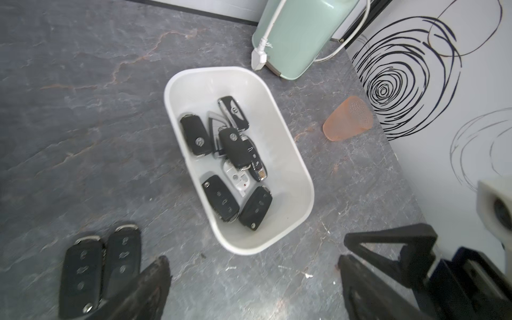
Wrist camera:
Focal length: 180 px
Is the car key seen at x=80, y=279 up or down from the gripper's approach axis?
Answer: It's down.
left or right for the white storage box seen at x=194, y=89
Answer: left
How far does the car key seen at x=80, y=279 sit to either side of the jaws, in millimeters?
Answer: Maybe 174 millimeters left.
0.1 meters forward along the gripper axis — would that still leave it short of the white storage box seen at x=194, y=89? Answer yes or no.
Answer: yes
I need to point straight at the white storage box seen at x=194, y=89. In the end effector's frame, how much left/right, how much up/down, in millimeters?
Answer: Go 92 millimeters left and 56 millimeters up.
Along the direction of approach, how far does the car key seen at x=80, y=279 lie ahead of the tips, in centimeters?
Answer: I'd say 4.8 centimeters.
